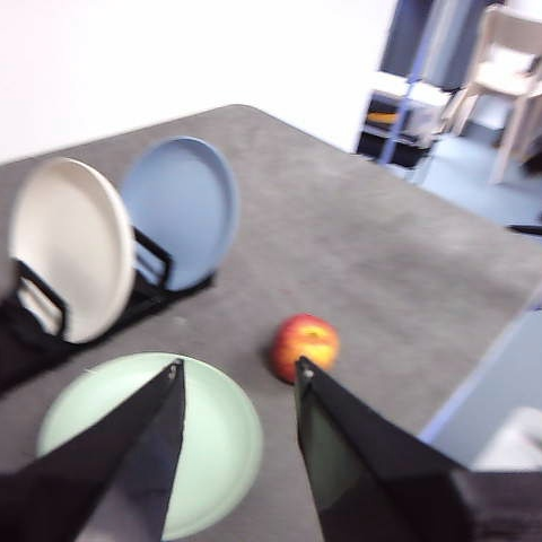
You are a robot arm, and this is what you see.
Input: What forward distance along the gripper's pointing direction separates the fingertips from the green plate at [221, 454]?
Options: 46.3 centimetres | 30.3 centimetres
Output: 30.3 centimetres
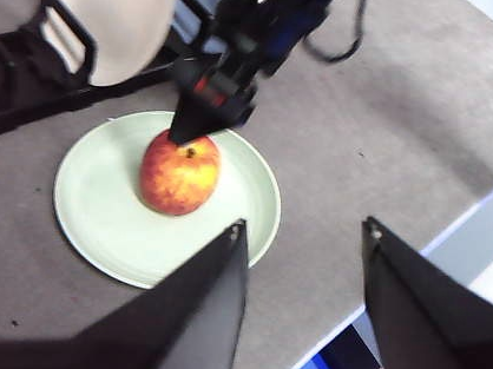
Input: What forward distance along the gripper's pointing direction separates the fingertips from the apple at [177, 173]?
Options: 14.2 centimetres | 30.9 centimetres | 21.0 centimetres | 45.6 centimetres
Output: 30.9 centimetres
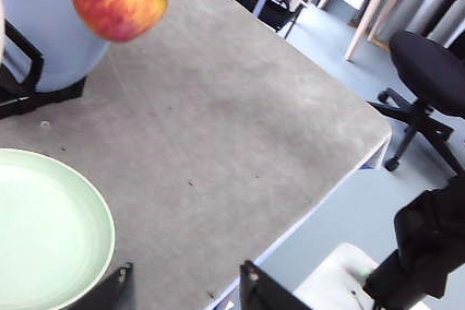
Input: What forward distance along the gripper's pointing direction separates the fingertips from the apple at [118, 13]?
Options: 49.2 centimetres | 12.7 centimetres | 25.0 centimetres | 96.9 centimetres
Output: 25.0 centimetres
